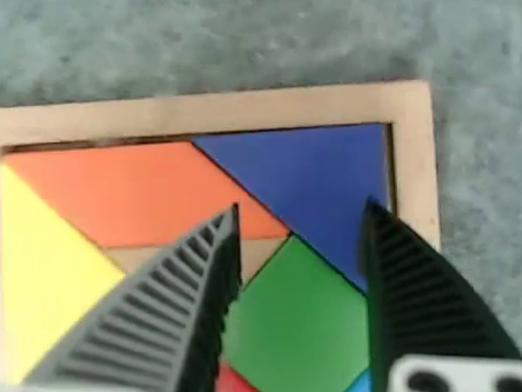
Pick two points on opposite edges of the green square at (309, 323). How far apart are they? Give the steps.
True span ≈ 3.5 cm
Opposite edges: (253, 387), (347, 281)
Span in pixels = √((347 - 253)² + (387 - 281)²) = 142 px
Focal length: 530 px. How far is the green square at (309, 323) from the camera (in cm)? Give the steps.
Distance = focal length · true span / span in pixels = 530 · 3.5 / 142 = 13.1 cm
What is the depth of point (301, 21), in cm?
14.0
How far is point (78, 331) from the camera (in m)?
0.085
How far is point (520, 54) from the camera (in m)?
0.136
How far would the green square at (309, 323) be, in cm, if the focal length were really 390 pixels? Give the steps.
Distance = focal length · true span / span in pixels = 390 · 3.5 / 142 = 9.6 cm
